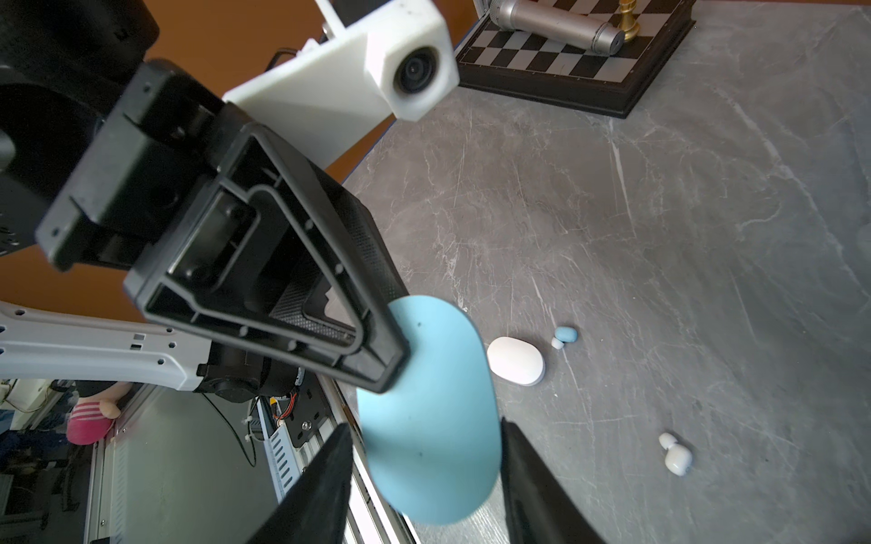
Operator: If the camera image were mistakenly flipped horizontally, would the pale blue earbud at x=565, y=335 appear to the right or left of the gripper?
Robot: Left
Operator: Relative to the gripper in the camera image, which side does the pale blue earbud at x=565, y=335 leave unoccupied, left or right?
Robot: Left
